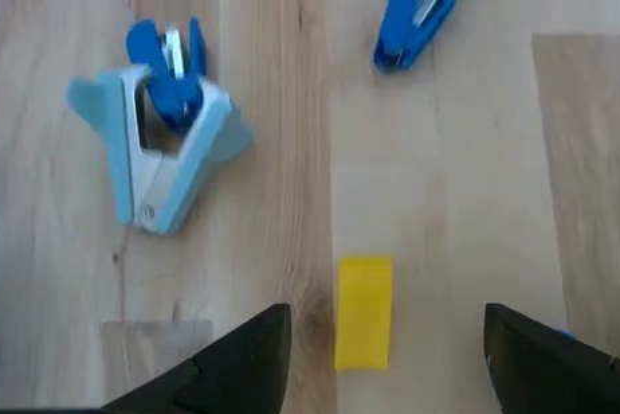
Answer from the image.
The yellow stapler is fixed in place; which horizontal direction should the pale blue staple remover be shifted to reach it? right
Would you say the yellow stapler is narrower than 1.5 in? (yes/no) Yes.
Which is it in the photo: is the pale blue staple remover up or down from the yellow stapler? up
